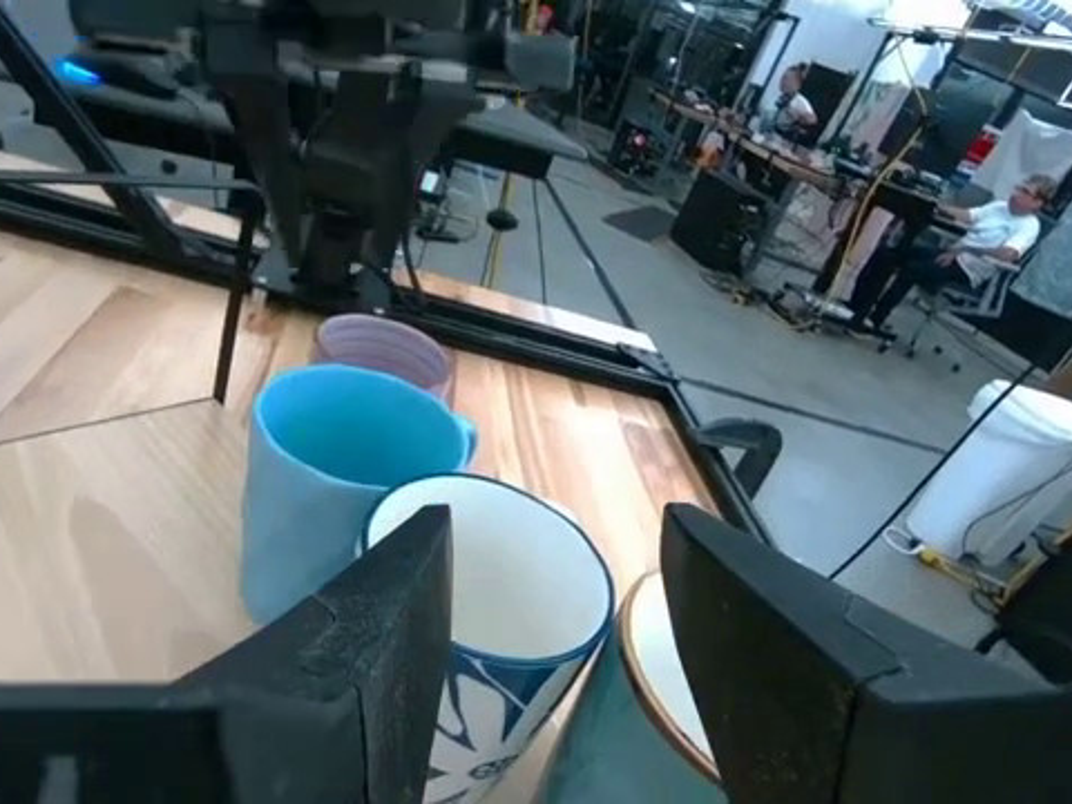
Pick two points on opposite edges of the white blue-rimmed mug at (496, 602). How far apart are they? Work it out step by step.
Actual size: about 9.4 cm
Endpoints: (467, 477), (529, 740)
Apparent size = sqrt((529 - 467)^2 + (740 - 477)^2) = 270 px
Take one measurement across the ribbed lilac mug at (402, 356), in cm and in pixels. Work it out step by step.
Actual size: about 8.7 cm
Endpoints: (316, 331), (453, 372)
Apparent size = sqrt((453 - 316)^2 + (372 - 331)^2) = 143 px
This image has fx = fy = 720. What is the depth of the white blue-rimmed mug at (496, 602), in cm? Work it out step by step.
Depth = focal length * actual size / apparent size = 720 * 9.4 / 270 = 25.1 cm
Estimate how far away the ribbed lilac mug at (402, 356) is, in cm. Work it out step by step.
Depth = focal length * actual size / apparent size = 720 * 8.7 / 143 = 43.8 cm
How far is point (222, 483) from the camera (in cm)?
38.6
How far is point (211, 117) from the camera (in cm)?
91.2
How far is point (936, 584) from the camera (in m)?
2.461
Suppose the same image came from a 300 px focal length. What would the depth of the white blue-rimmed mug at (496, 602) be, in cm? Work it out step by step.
Depth = focal length * actual size / apparent size = 300 * 9.4 / 270 = 10.4 cm
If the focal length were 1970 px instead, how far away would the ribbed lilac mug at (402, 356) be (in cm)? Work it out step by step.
Depth = focal length * actual size / apparent size = 1970 * 8.7 / 143 = 119.9 cm
